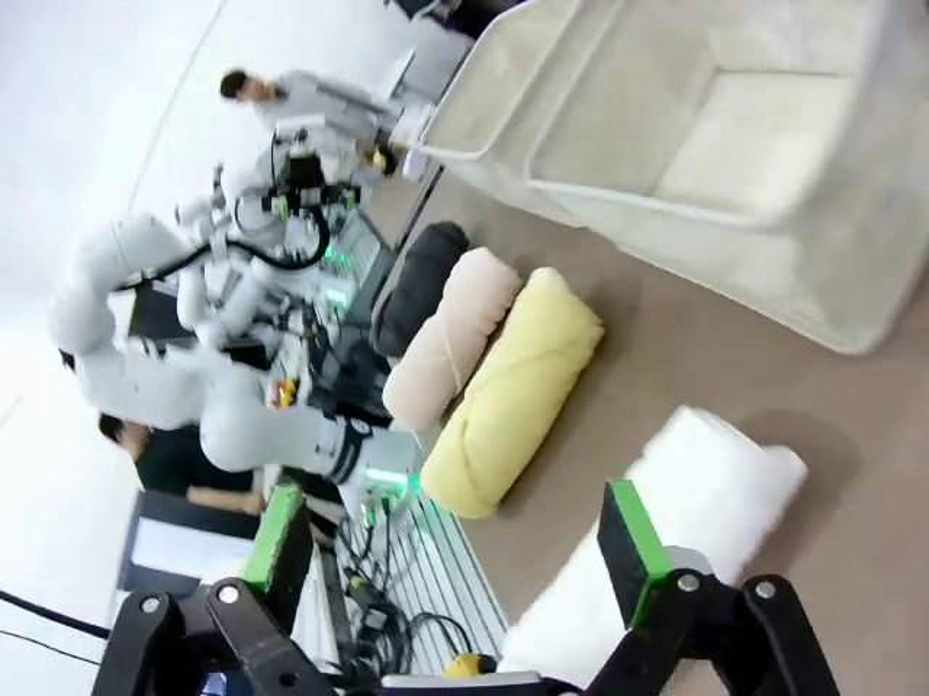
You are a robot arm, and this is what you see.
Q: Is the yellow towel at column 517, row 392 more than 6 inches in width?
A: No
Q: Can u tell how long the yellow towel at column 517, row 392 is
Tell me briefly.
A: Around 8.5 inches long.
